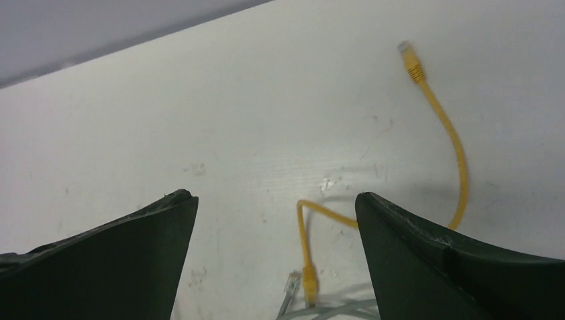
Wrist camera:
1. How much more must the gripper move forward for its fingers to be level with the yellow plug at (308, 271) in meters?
Still 0.028m.
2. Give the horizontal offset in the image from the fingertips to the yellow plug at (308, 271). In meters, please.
Roughly 0.035m to the right for the yellow plug at (308, 271).
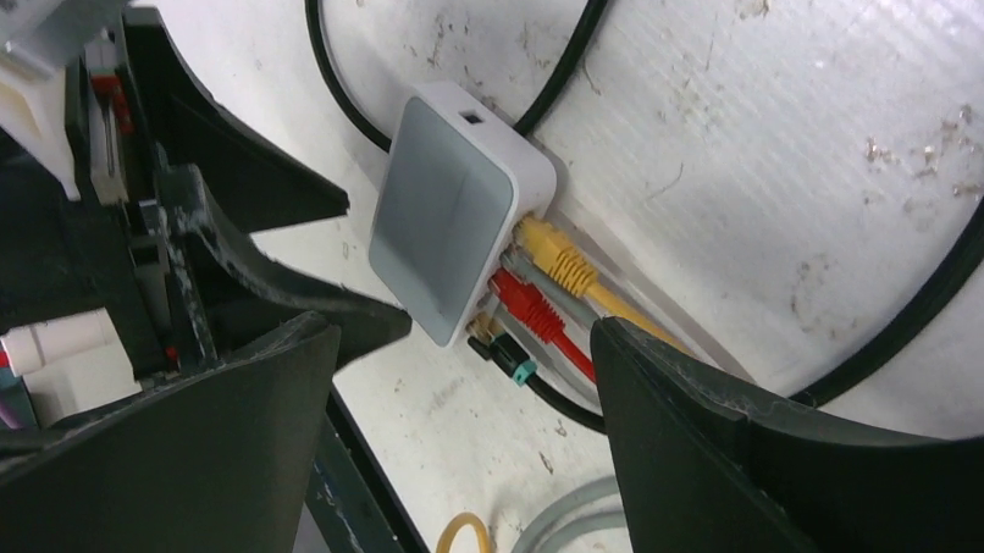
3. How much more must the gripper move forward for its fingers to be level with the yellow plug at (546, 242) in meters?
Still 0.045m.
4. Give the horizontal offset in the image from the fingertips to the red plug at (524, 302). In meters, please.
Roughly 0.024m to the right for the red plug at (524, 302).
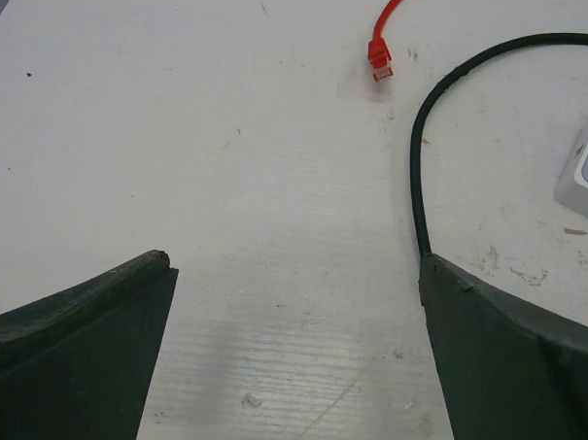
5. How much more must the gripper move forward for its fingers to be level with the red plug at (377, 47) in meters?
Still 0.183m.
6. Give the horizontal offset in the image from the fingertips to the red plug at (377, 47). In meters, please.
Roughly 0.050m to the right for the red plug at (377, 47).
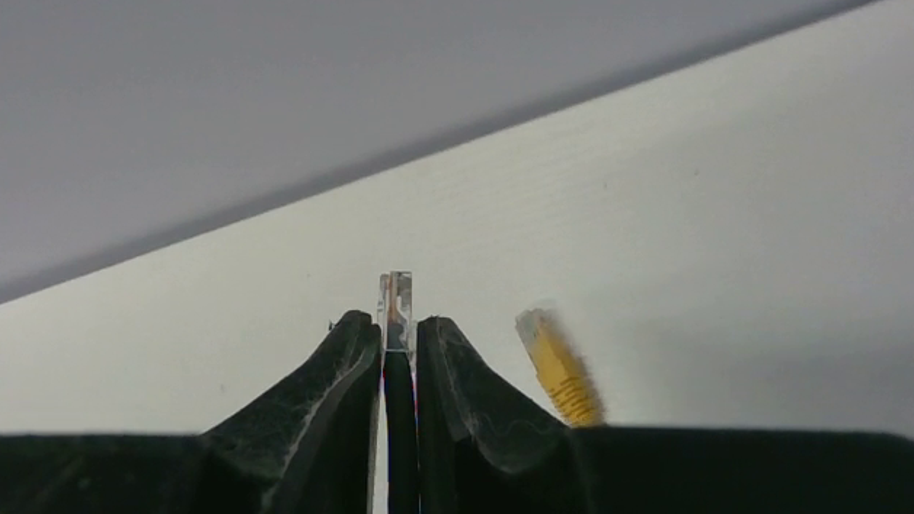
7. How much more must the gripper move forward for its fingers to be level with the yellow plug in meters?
Still 0.030m.
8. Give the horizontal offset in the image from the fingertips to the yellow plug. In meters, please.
Roughly 0.058m to the right for the yellow plug.
